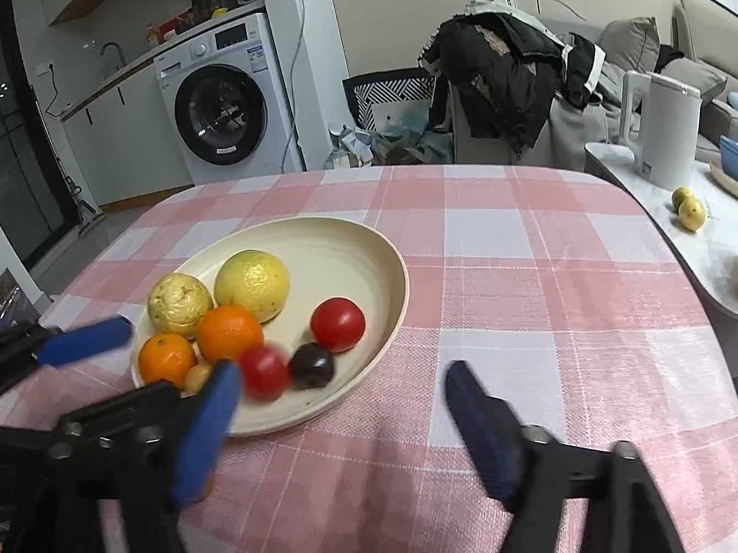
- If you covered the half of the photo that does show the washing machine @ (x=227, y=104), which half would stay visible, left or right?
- right
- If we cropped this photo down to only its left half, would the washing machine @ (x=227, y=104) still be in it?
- yes
